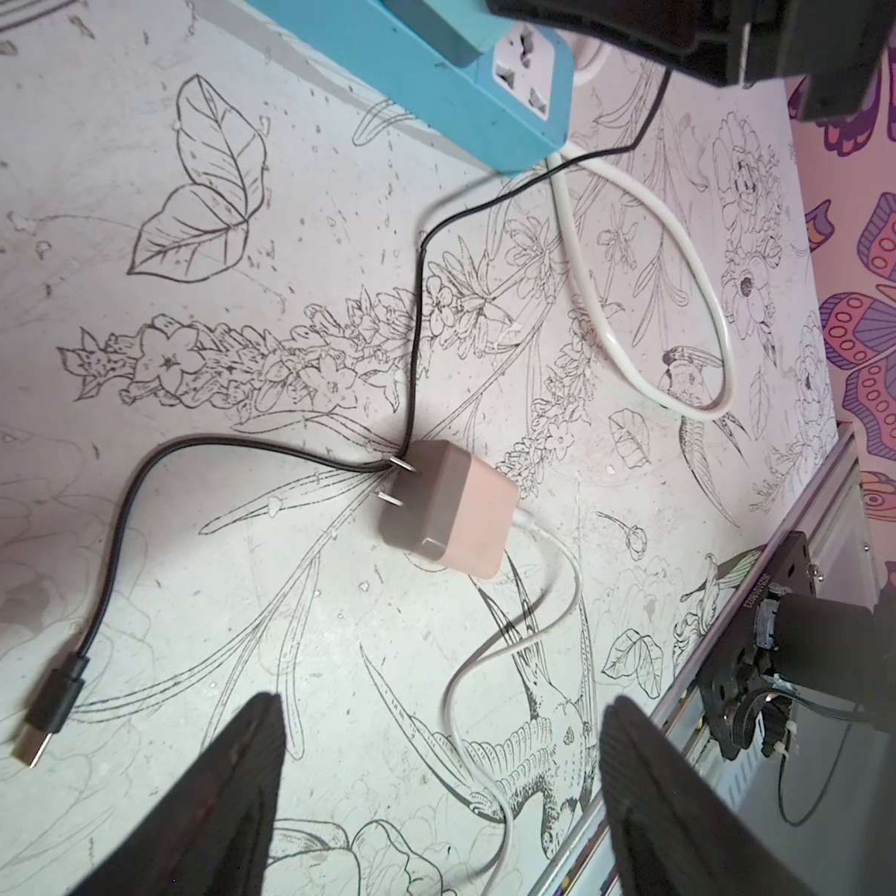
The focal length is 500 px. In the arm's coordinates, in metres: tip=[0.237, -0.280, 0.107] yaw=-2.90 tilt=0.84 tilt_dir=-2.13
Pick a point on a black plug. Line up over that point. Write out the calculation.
Black plug: pixel (59, 692)
Where the gripper would land: (269, 617)
Error right in the image ≈ -0.056 m
Error up in the image ≈ -0.008 m
Image right, in the arm's axes = (cos(yaw), sin(yaw)) = (cos(-2.90), sin(-2.90)) = (-0.971, -0.239)
Image up, in the arm's axes = (-sin(yaw), cos(yaw)) = (0.239, -0.971)
Move = error right * image right + error up * image up = -0.056 * (-0.971, -0.239) + (-0.008) * (0.239, -0.971) = (0.052, 0.021) m
Goal = tip + move = (0.237, -0.280) + (0.052, 0.021) = (0.289, -0.259) m
Length of the move = sqrt(0.052^2 + 0.021^2) = 0.056 m
Already lined up (within 0.02 m)? 0.056 >= 0.02, so no
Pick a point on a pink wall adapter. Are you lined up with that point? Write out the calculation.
Pink wall adapter: pixel (452, 499)
Where the gripper would land: (269, 617)
Error right in the image ≈ 0.056 m
Error up in the image ≈ 0.037 m
Image right, in the arm's axes = (cos(yaw), sin(yaw)) = (cos(-2.90), sin(-2.90)) = (-0.971, -0.239)
Image up, in the arm's axes = (-sin(yaw), cos(yaw)) = (0.239, -0.971)
Move = error right * image right + error up * image up = 0.056 * (-0.971, -0.239) + 0.037 * (0.239, -0.971) = (-0.046, -0.049) m
Goal = tip + move = (0.237, -0.280) + (-0.046, -0.049) = (0.191, -0.329) m
Length of the move = sqrt((-0.046)^2 + (-0.049)^2) = 0.067 m
Lined up (within 0.02 m)? 0.067 >= 0.02, so no
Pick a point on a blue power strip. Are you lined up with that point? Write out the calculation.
Blue power strip: pixel (457, 98)
Where the gripper would land: (269, 617)
Error right in the image ≈ 0.060 m
Error up in the image ≈ 0.184 m
Image right, in the arm's axes = (cos(yaw), sin(yaw)) = (cos(-2.90), sin(-2.90)) = (-0.971, -0.239)
Image up, in the arm's axes = (-sin(yaw), cos(yaw)) = (0.239, -0.971)
Move = error right * image right + error up * image up = 0.060 * (-0.971, -0.239) + 0.184 * (0.239, -0.971) = (-0.014, -0.193) m
Goal = tip + move = (0.237, -0.280) + (-0.014, -0.193) = (0.223, -0.473) m
Length of the move = sqrt((-0.014)^2 + (-0.193)^2) = 0.194 m
Lined up (within 0.02 m)? 0.194 >= 0.02, so no
